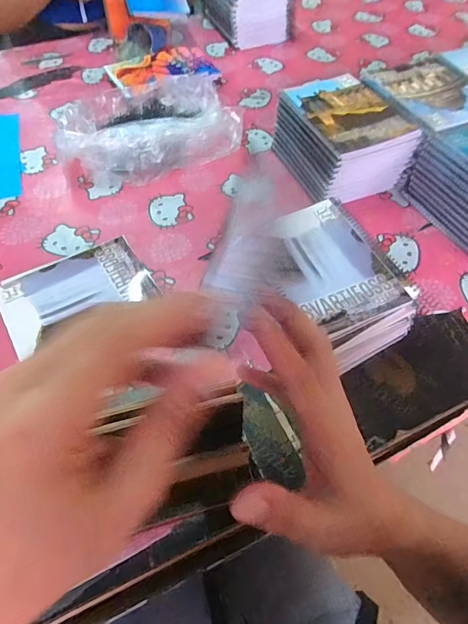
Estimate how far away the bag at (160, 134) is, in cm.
76.7
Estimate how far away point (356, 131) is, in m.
0.637
